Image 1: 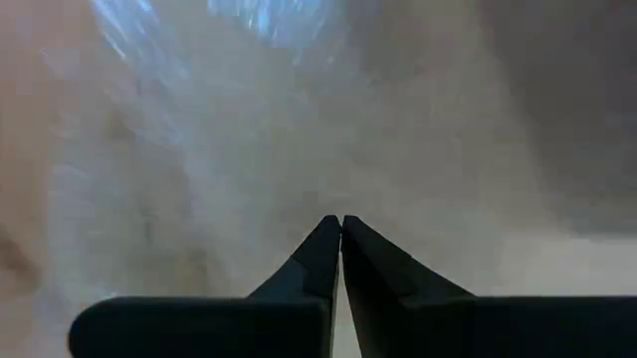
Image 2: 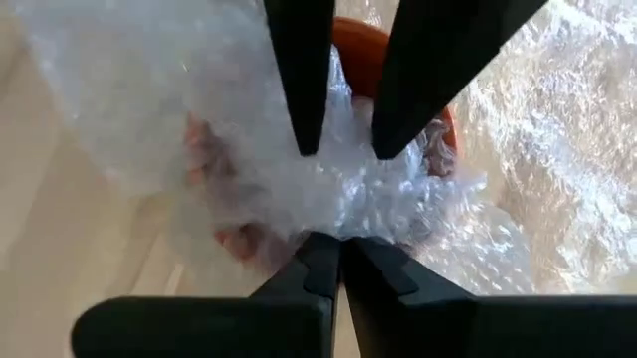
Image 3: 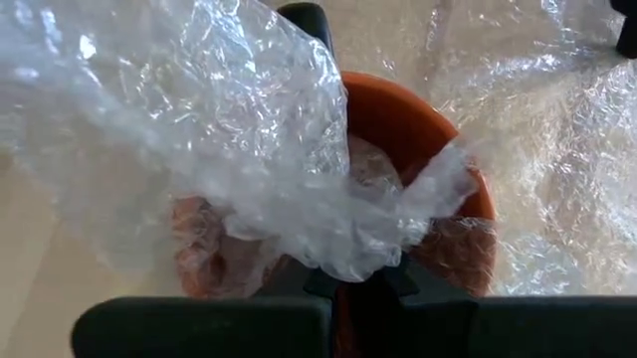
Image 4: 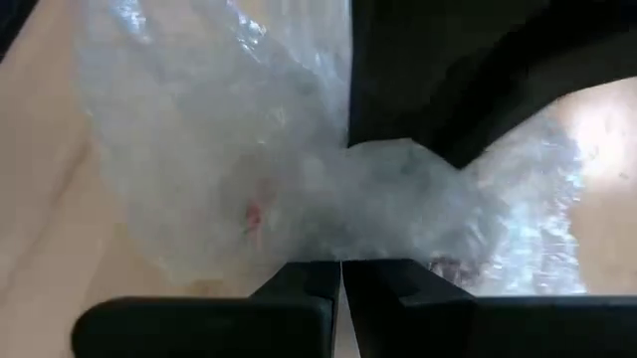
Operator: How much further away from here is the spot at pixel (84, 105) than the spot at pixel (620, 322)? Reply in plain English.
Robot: It's 15.0 centimetres deeper.
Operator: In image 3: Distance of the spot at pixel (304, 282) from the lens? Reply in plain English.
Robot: It's roughly 6.6 centimetres from the lens.
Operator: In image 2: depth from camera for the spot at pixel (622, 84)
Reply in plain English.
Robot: I'd estimate 21.9 centimetres.
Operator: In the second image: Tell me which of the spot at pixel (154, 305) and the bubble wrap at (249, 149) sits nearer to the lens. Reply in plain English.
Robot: The spot at pixel (154, 305) is nearer the lens.
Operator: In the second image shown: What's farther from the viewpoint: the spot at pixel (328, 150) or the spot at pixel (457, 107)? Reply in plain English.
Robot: The spot at pixel (457, 107) is farther.
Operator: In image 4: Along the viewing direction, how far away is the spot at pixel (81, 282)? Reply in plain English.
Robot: Roughly 16.7 centimetres from the viewpoint.
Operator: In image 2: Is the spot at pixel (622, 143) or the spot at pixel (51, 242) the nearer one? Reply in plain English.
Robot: That's the spot at pixel (51, 242).
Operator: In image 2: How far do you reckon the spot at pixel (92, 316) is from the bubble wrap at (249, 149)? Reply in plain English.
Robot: ~7.8 centimetres
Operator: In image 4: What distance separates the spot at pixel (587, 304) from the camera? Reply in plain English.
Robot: I'd say 3.4 centimetres.
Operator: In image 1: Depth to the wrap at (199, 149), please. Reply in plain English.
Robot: I'd estimate 10.8 centimetres.
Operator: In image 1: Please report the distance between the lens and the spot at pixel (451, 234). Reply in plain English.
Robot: It's 11.7 centimetres away.
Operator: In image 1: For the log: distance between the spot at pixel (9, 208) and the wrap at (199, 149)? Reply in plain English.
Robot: Best guess: 6.0 centimetres.
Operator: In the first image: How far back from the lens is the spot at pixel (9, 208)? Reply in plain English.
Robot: The camera is 9.9 centimetres from the spot at pixel (9, 208).
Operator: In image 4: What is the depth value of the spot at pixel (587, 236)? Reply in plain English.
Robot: I'd say 20.7 centimetres.
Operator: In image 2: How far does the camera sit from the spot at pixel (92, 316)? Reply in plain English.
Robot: Depth: 3.5 centimetres.
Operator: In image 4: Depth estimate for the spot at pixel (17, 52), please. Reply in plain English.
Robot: 18.5 centimetres or so.
